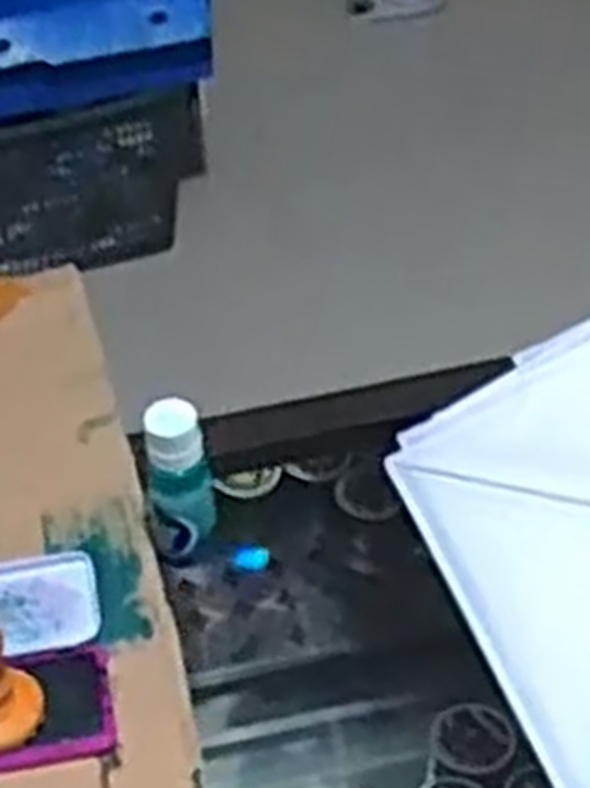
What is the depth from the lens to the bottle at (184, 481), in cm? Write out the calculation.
Opposite edges: (164, 398), (191, 560)
Real size across the line of sight ≈ 8.7 cm
Size in the image = √((191 − 164)² + (560 − 398)²) = 164 px
Focal length ≈ 1470 px
Distance from the camera = focal length × real size ÷ size in the image = 1470 × 8.7 ÷ 164 = 78.0 cm
